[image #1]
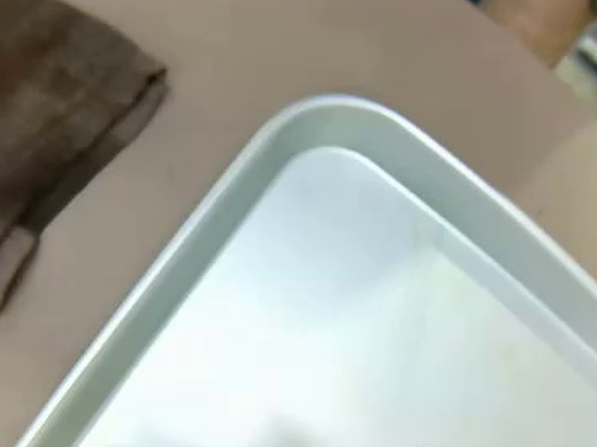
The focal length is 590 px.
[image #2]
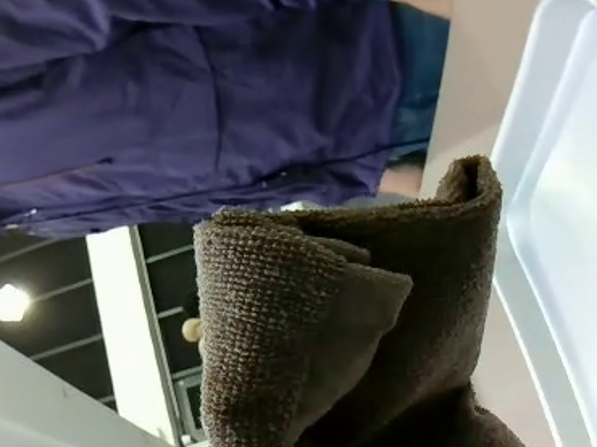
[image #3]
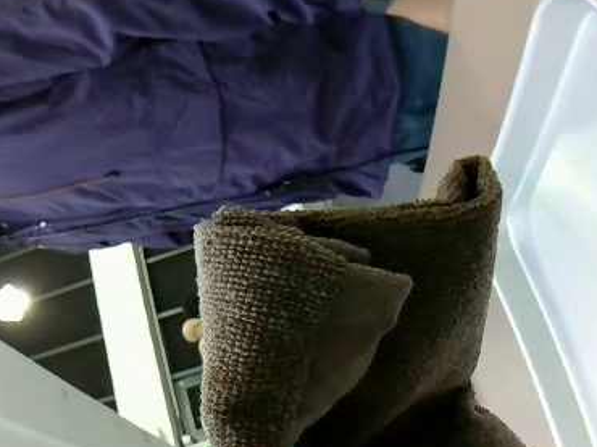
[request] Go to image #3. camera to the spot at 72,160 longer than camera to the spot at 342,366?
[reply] yes
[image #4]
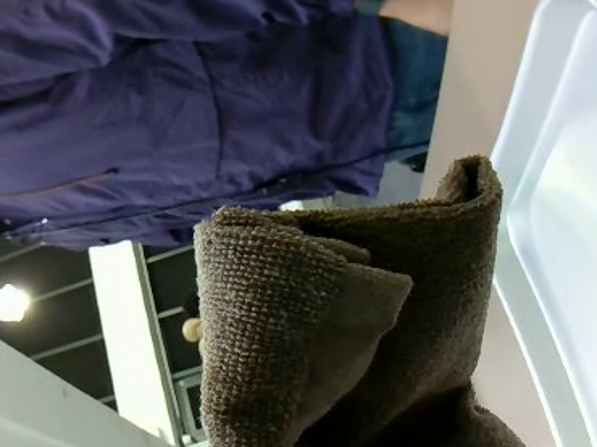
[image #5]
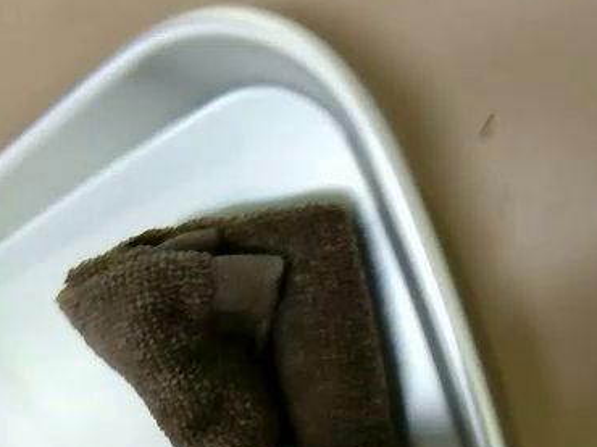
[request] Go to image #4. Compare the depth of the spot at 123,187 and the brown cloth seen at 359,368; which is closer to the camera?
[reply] Of the spot at 123,187 and the brown cloth seen at 359,368, the camera is closer to the brown cloth seen at 359,368.
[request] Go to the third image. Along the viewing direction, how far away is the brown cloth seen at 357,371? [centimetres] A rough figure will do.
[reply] The depth of the brown cloth seen at 357,371 is 12 cm.
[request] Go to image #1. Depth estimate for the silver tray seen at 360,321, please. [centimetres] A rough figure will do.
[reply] The silver tray seen at 360,321 sits 25 cm from the camera.
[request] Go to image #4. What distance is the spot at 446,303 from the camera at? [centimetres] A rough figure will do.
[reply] Measured from the camera, the spot at 446,303 is 14 cm away.
